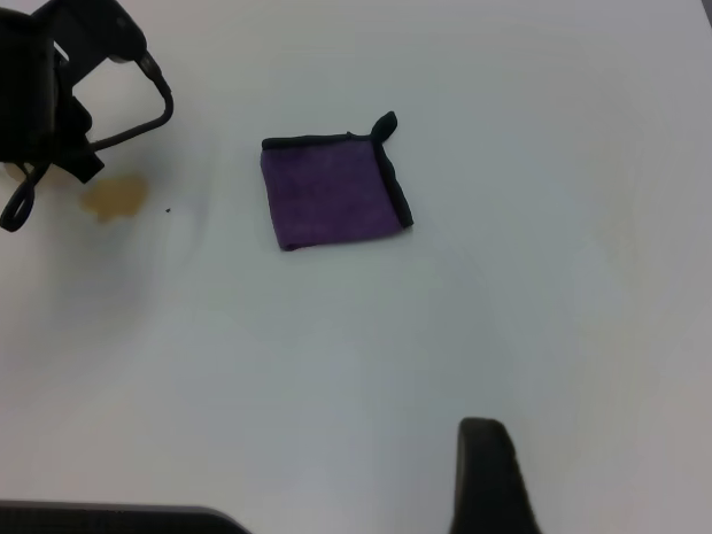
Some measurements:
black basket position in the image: not in this picture
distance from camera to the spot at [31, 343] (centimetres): 52
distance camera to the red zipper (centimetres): red zipper not visible
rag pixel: [329, 195]
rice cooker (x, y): rice cooker not found
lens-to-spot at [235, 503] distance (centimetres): 46
